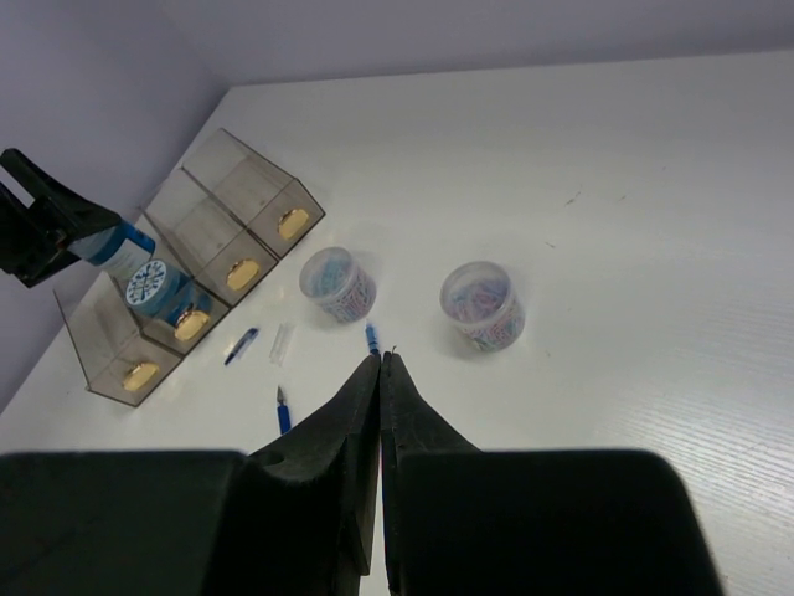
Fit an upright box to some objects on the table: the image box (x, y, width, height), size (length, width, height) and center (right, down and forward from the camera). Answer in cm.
- clear plastic cup: [440, 262, 85, 89]; [6.1, 5.5, 5.2]; [7.3, 1.0, 40.7] cm
- clear plastic cup: [299, 247, 77, 76]; [6.2, 5.6, 4.8]; [-5.5, -1.0, 48.8] cm

